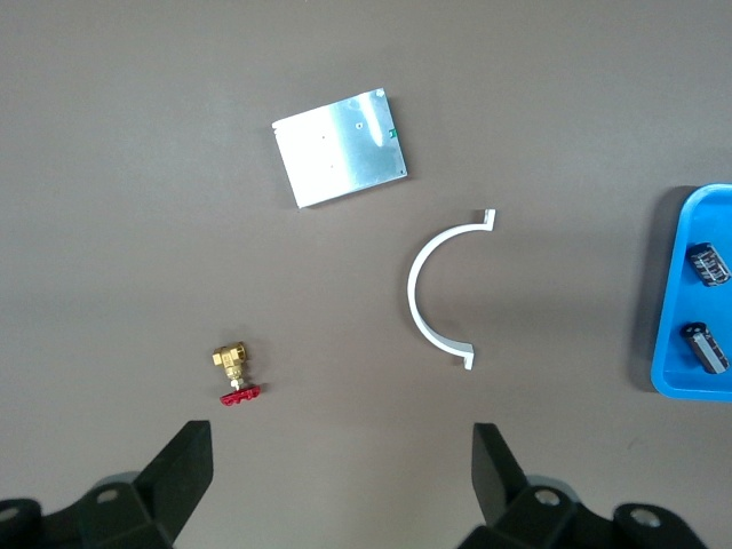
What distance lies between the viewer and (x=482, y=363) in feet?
1.90

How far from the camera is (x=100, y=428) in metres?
0.61

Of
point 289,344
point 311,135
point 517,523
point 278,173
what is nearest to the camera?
point 517,523

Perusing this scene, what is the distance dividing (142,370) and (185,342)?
0.07m

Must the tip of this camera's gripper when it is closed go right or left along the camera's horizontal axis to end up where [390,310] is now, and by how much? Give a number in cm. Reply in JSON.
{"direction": "right", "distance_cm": 3.7}

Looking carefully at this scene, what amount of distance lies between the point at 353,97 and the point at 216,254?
25.6cm

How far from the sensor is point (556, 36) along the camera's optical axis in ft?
1.65

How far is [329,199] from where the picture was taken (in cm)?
54.5

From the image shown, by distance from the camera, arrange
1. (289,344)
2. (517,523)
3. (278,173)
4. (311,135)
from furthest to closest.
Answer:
1. (289,344)
2. (278,173)
3. (311,135)
4. (517,523)

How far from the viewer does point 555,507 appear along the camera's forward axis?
0.330 ft

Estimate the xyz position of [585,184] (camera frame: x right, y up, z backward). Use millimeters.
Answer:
(260, 114, -532)

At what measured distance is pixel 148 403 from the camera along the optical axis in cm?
60.5

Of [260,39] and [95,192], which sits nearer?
[260,39]

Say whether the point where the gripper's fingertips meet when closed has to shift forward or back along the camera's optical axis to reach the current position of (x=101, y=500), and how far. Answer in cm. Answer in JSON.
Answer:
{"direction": "back", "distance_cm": 6.2}

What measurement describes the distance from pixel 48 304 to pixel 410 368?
485 millimetres

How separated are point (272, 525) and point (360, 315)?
34.2 centimetres

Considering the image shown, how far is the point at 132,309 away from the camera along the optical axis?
58.0 centimetres

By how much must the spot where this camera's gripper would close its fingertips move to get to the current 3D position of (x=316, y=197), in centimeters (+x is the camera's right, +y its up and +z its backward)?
(-5.1, 15.6, -34.3)

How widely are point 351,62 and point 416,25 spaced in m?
0.09

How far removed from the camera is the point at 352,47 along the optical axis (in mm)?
511

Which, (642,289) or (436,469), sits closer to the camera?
(642,289)

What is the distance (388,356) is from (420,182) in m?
0.23

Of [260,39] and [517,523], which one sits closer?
[517,523]

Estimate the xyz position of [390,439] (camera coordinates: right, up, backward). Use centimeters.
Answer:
(2.9, -21.9, -60.4)

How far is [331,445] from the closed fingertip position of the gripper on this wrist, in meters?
0.48

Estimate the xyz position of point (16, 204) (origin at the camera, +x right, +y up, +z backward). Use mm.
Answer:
(-447, 95, -556)

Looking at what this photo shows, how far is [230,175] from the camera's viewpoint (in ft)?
1.78
